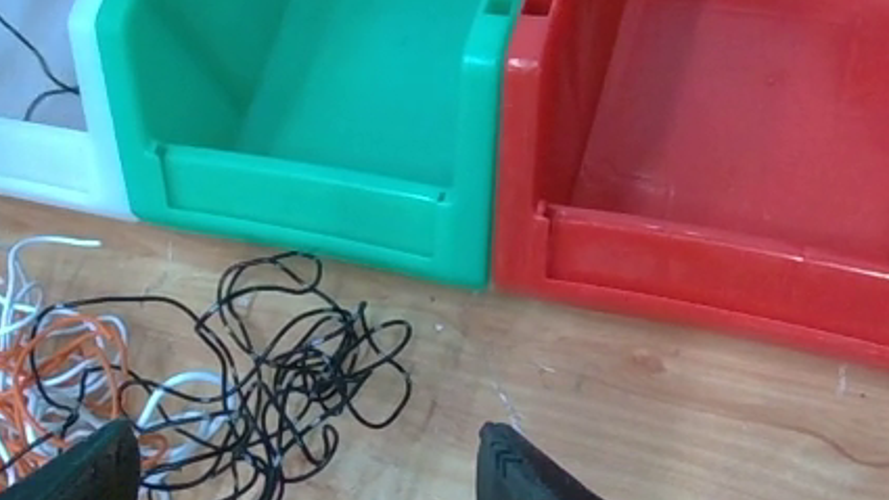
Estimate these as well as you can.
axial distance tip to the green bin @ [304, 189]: 12cm
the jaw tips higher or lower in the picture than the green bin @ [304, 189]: lower
